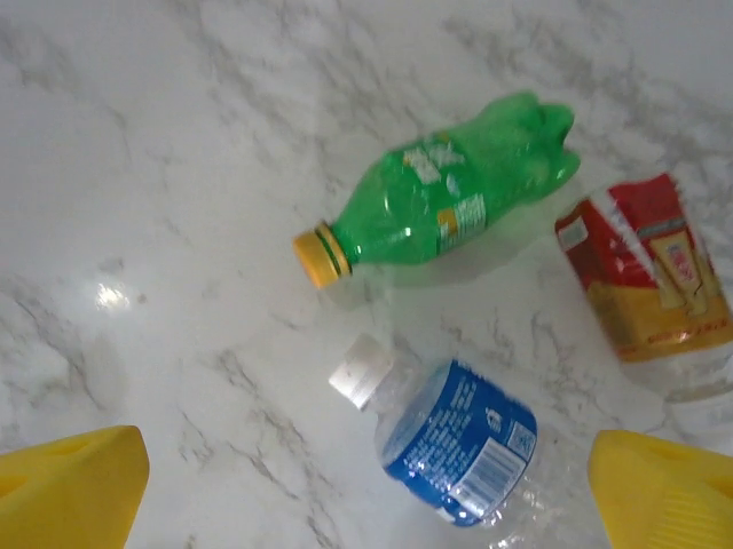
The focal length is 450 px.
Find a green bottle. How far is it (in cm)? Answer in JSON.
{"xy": [441, 188], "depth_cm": 21.7}
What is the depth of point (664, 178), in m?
0.230
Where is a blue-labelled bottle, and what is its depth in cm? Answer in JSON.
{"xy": [462, 443], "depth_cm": 18.3}
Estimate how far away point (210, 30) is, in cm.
30.0
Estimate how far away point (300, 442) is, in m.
0.237
